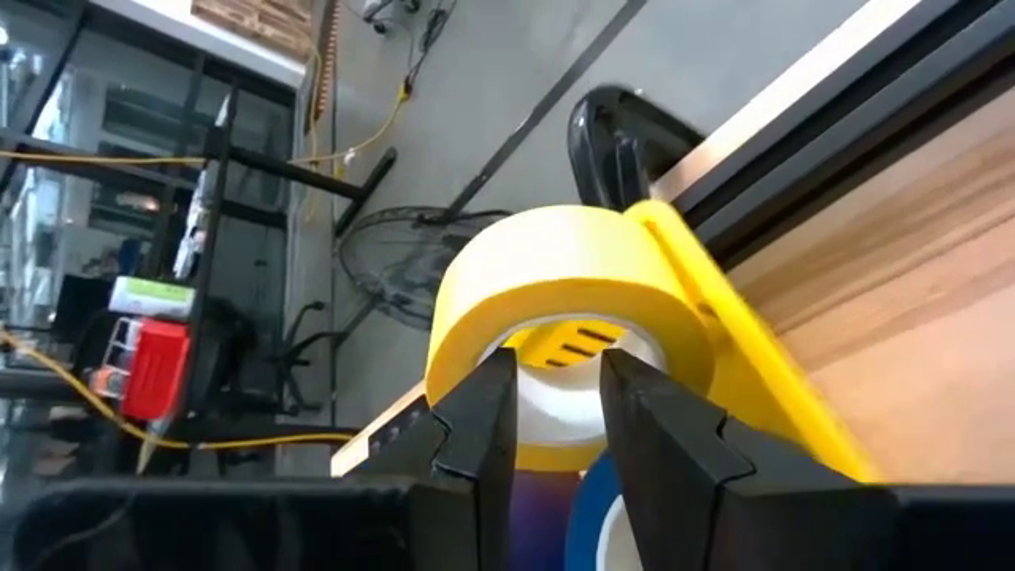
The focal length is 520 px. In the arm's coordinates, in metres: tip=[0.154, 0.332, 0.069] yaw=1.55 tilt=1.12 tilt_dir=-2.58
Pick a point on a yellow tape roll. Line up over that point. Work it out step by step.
Yellow tape roll: pixel (555, 294)
Going straight down, the gripper lands at: (558, 378)
Error right in the image ≈ 0.016 m
Error up in the image ≈ 0.008 m
Image right, in the arm's axes = (cos(yaw), sin(yaw)) = (cos(1.55), sin(1.55)) = (0.021, 1.000)
Image up, in the arm's axes = (-sin(yaw), cos(yaw)) = (-1.000, 0.021)
Move = error right × image right + error up × image up = 0.016 × (0.021, 1.000) + 0.008 × (-1.000, 0.021) = (-0.008, 0.016) m
Goal = tip + move = (0.154, 0.332) + (-0.008, 0.016) = (0.146, 0.348) m
Distance to move = √((-0.008)² + 0.016²) = 0.018 m
Lined up before the move (within 0.02 m)? 0.018 < 0.02, so yes
